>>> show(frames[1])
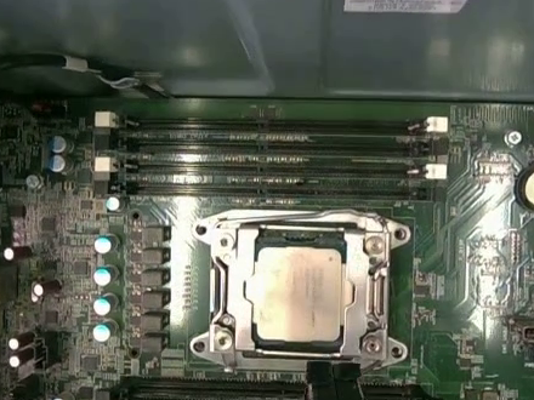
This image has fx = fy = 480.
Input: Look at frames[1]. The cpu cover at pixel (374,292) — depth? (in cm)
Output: 21.9 centimeters
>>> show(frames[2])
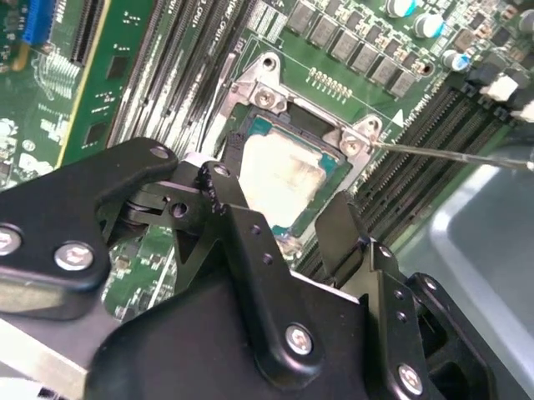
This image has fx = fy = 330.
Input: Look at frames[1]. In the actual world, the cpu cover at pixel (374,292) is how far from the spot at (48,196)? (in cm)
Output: 16.2 centimeters
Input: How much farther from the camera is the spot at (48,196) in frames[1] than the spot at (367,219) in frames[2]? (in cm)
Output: 5.8 centimeters
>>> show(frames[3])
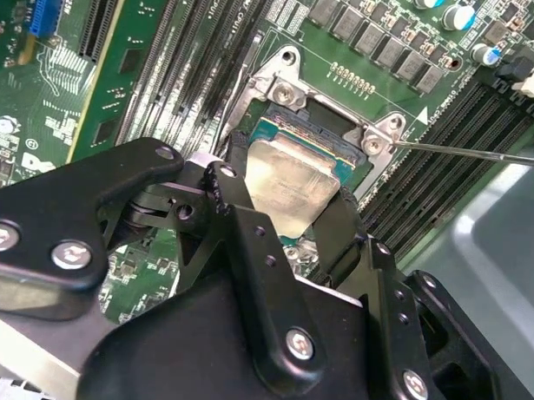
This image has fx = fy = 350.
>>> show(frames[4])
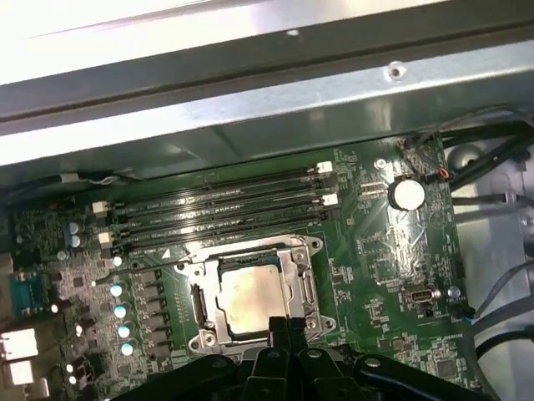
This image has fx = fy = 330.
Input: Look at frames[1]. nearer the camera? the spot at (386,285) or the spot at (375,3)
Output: The spot at (375,3)
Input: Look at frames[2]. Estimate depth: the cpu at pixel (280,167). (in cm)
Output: 15.7 centimeters
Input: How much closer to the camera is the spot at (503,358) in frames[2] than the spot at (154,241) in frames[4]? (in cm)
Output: 10.4 centimeters
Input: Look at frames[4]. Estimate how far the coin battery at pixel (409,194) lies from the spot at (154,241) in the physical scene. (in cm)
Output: 17.5 centimeters
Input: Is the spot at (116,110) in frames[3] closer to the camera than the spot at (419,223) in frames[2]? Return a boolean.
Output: True
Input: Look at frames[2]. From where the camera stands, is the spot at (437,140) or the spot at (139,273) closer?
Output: The spot at (437,140)
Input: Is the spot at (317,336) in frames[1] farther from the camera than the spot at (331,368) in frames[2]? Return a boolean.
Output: True
